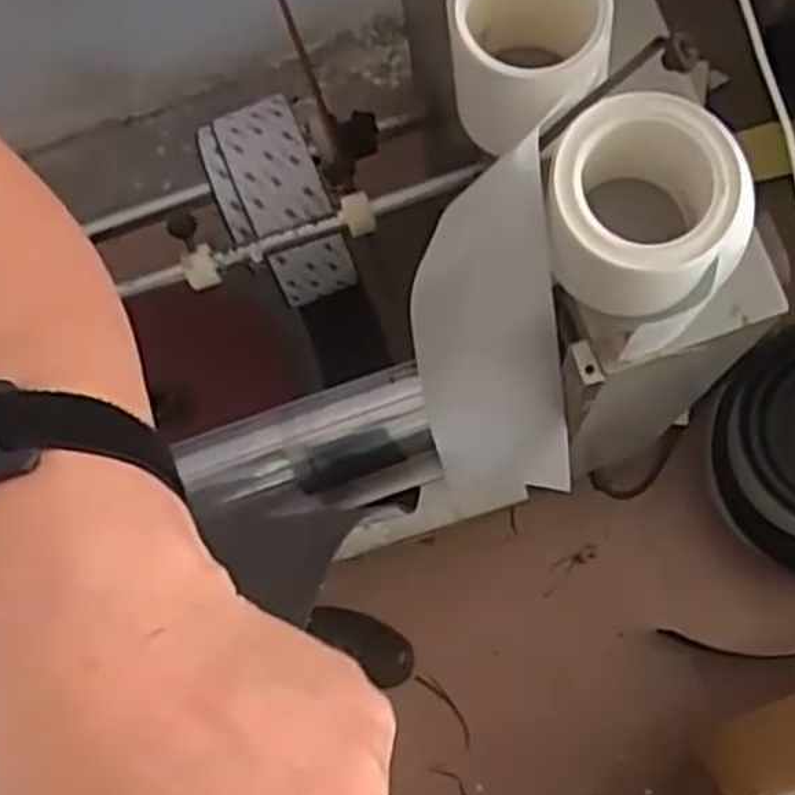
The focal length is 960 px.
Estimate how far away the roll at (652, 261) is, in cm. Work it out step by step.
Opposite edges: (639, 91), (639, 358)
Physical size ≈ 16.2 cm
Size in the image = 358 − 91 = 267 px
Depth = focal length × physical size / size in the image = 960 × 16.2 / 267 = 58.2 cm
